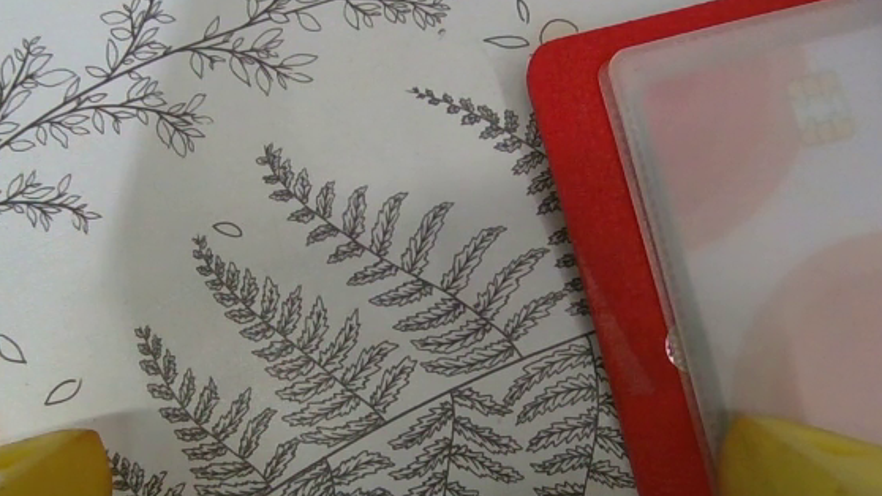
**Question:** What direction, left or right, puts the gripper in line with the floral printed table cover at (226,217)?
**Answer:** left

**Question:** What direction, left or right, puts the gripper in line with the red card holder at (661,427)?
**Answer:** right

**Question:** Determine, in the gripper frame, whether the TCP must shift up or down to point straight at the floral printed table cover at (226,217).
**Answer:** up

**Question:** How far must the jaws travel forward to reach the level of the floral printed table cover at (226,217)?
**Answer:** 2.8 cm

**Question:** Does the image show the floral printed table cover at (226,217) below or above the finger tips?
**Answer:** above

